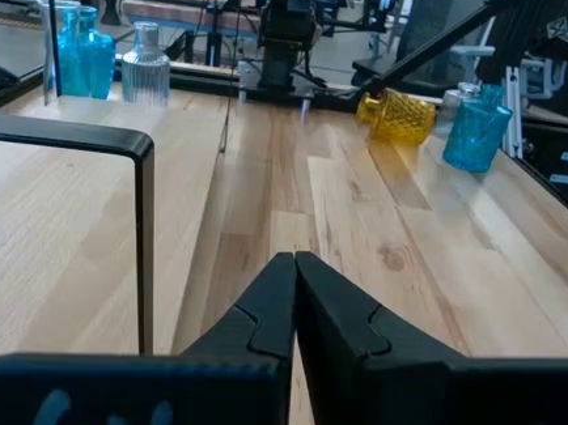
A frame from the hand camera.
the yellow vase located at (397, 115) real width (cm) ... 6.8
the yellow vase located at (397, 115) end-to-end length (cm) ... 10.7
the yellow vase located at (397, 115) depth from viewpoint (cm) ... 61.1
